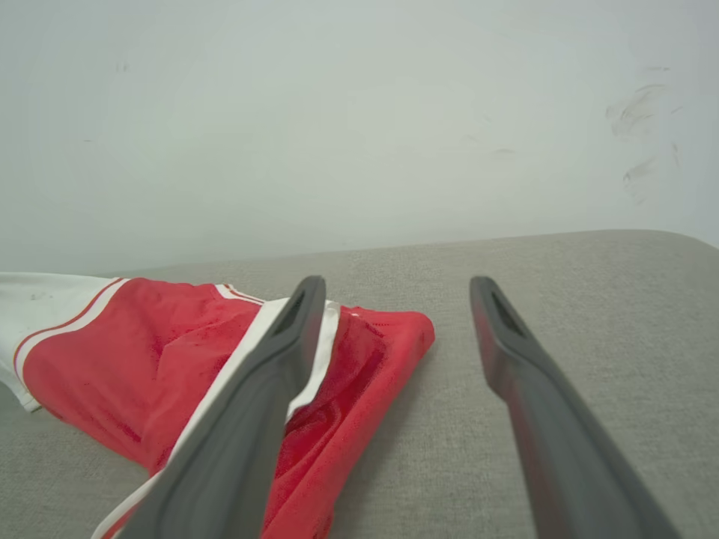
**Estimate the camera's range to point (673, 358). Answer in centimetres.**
23.4 centimetres

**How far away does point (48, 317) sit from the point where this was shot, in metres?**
0.284 metres

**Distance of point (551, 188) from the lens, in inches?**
21.8 inches

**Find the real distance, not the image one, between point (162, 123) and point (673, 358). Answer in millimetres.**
693 millimetres

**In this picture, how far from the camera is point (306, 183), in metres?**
0.601 metres

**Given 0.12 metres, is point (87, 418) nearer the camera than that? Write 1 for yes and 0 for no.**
0

